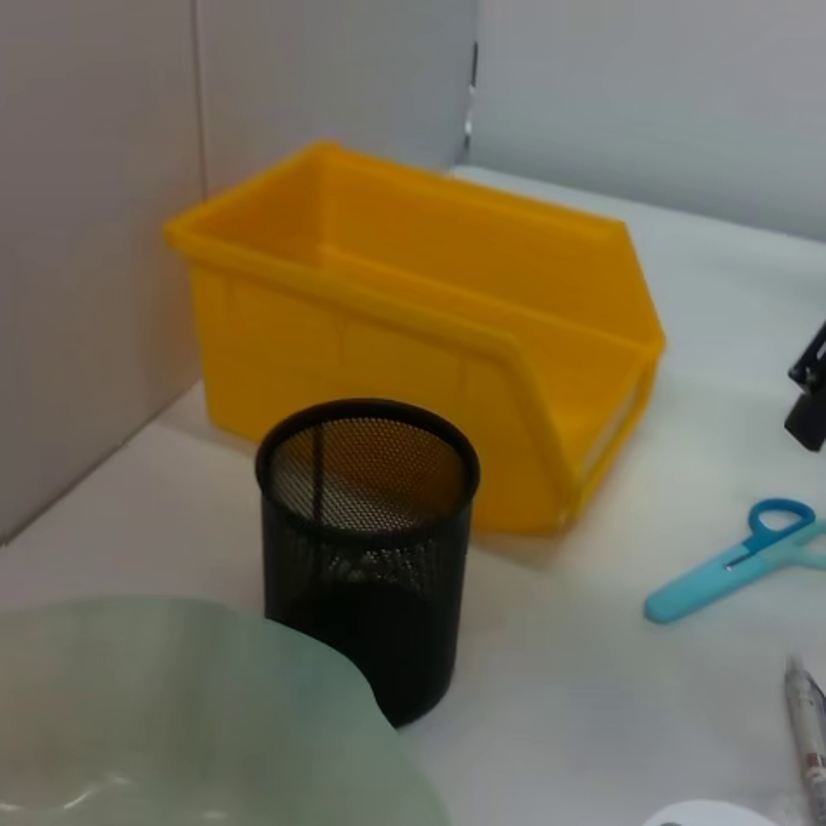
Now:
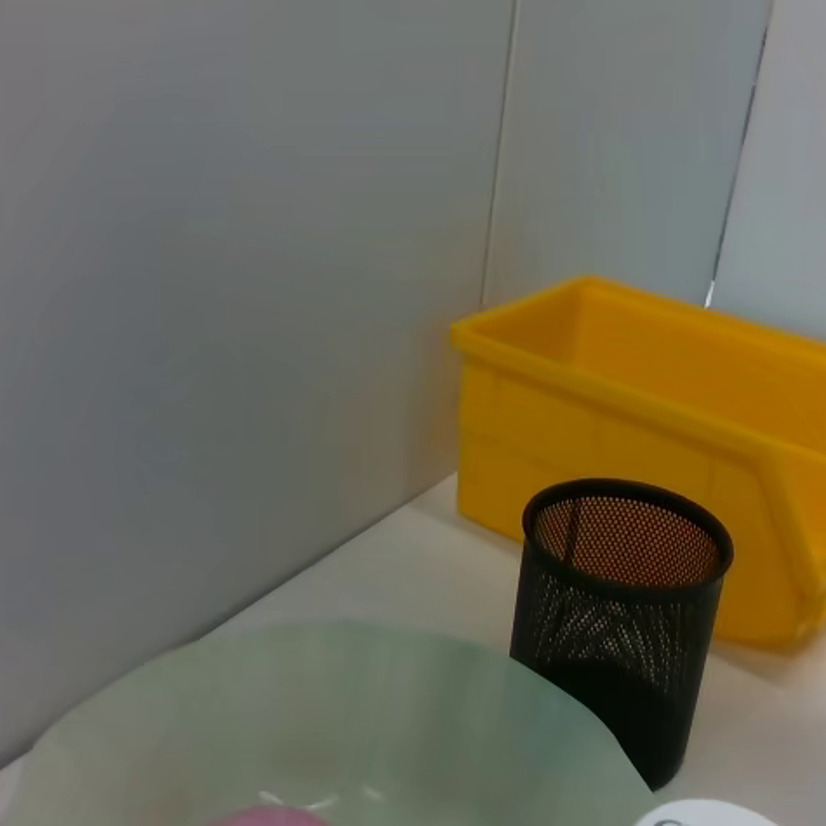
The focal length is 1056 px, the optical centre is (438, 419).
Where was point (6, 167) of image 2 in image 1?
out of view
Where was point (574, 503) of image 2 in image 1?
[315, 430]
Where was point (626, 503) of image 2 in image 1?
[372, 422]
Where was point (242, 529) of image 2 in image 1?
out of view
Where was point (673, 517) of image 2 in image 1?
[421, 433]
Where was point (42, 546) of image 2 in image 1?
out of view
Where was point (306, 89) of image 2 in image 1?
out of view
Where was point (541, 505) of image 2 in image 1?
[277, 440]
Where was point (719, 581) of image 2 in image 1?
[467, 508]
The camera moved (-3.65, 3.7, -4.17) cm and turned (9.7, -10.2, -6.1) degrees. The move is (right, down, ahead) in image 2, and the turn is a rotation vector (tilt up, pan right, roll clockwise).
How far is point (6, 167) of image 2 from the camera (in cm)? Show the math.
In image 1: out of view, so can't triangulate
Estimated depth ≈ 34.5 cm
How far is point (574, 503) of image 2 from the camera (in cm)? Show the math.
In image 1: (315, 430)
Lens distortion: small
Without the rotation = (315, 430) rotated by (-9.7, 10.2, 6.1) degrees = (493, 607)
Shift in y = 607 - 503 = 104 px
Pixels from centre = 607 - 419 = 188 px
Depth = (focal length * move down - pixels from centre * move ahead) / shift = (1056 * 3.7 - 188 * (-4.17)) / 104 = (3907.2 - (-783.96)) / 104 = 4691.16 / 104 = 45.1 cm
